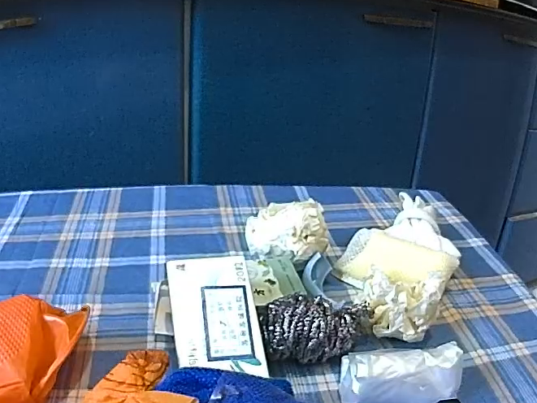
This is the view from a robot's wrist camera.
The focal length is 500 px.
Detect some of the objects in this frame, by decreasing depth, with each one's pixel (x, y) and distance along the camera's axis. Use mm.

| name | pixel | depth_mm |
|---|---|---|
| crumpled white plastic bag | [417, 222] | 407 |
| crumpled white plastic bag | [296, 231] | 373 |
| yellow sponge | [402, 261] | 371 |
| crumpled white plastic bag | [404, 311] | 300 |
| white box | [214, 318] | 292 |

